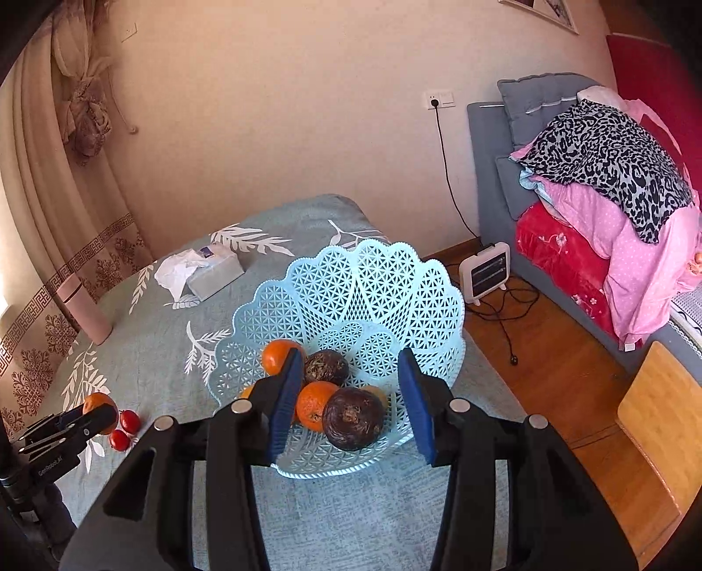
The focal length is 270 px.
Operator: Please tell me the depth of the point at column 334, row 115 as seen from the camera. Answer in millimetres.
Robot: approximately 996 mm
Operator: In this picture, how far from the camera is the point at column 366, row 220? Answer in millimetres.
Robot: approximately 489 mm
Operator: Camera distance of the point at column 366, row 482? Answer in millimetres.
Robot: approximately 150 mm
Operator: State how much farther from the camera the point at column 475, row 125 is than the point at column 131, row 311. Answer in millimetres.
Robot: approximately 643 mm
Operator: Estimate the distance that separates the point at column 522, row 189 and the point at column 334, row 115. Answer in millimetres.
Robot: approximately 944 mm
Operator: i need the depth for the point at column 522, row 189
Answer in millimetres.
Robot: approximately 1041 mm
